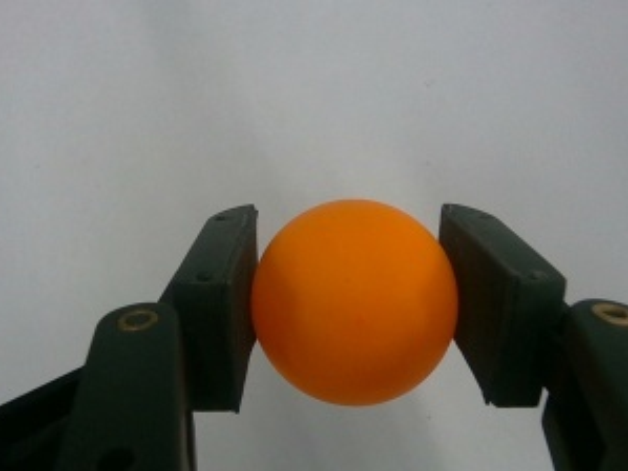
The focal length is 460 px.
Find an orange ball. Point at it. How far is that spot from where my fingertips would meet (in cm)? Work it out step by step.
Where the fingertips would meet: pixel (352, 278), depth ≈ 11.2 cm
Orange ball: pixel (356, 280), depth ≈ 8.8 cm
Ahead = object depth - fingertip depth = 8.8 - 11.2 = -2.4 cm
Right of the fingertips ≈ -0.1 cm
Down from the fingertips ≈ -0.1 cm
Straight-line distance = √(ahead² + right² + down²) = √((-2.4)² + (-0.1)² + (-0.1)²) = 2.4 cm
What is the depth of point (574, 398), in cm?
6.9
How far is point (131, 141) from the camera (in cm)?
21.1
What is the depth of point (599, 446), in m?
0.062
